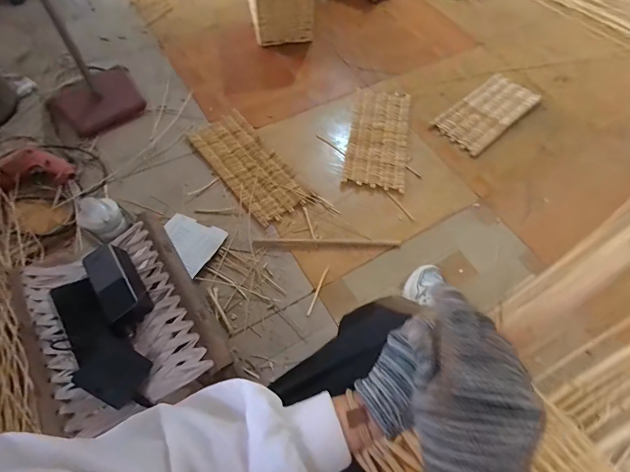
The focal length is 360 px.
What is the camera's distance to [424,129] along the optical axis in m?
1.290

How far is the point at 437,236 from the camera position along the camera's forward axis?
1.073m

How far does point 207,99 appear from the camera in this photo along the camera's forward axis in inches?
53.52

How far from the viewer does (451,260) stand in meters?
1.036

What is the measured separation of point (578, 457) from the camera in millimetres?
300

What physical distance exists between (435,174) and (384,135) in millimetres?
239

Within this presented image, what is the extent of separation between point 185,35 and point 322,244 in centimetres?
116.1

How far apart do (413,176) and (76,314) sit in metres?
0.984

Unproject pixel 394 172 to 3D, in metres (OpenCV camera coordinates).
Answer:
(0.264, -0.212, 1.186)

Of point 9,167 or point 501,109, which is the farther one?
point 501,109

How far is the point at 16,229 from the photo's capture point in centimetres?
95.0

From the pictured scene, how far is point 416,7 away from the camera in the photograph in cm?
182.4

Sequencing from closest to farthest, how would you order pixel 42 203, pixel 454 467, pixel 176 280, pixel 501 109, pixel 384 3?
pixel 454 467 < pixel 176 280 < pixel 42 203 < pixel 501 109 < pixel 384 3

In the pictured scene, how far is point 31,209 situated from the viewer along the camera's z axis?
41.75 inches

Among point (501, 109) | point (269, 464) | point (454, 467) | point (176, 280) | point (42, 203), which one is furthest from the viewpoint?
point (501, 109)

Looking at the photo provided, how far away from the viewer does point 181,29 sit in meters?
1.548

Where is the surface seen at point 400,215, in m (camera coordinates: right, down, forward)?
(0.261, -0.063, 1.095)

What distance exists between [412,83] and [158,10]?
1181 mm

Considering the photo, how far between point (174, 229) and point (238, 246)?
7.22 inches

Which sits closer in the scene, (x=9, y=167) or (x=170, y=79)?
(x=9, y=167)

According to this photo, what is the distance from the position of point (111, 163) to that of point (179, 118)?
0.938ft

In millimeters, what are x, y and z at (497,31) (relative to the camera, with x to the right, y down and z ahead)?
(941, -1056, 1844)
